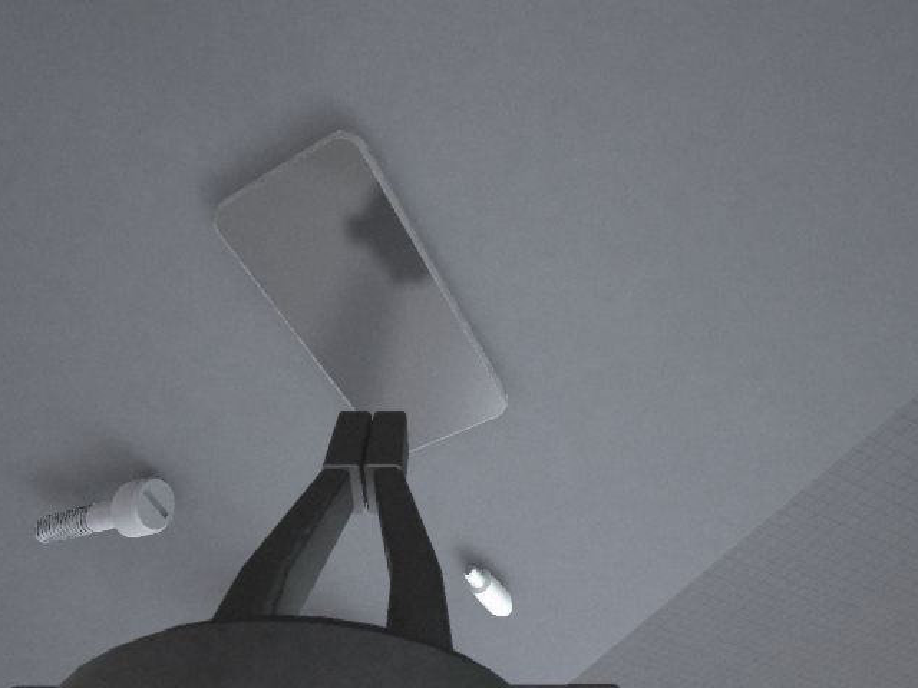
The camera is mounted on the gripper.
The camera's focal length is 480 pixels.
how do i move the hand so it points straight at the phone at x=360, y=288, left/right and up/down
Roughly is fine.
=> Left: 1 cm, up: 2 cm
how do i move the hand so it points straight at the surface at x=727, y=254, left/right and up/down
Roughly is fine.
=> Right: 14 cm, up: 3 cm
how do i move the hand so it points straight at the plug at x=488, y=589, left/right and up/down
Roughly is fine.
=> Right: 5 cm, down: 18 cm
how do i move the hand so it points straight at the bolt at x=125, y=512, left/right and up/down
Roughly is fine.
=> Left: 14 cm, down: 10 cm
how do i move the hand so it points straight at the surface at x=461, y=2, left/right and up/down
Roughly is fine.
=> Right: 3 cm, up: 12 cm
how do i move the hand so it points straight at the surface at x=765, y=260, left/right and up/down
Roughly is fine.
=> Right: 16 cm, up: 3 cm
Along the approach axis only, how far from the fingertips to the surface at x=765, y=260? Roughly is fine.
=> About 8 cm
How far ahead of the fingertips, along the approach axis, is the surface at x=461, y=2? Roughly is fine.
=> About 8 cm
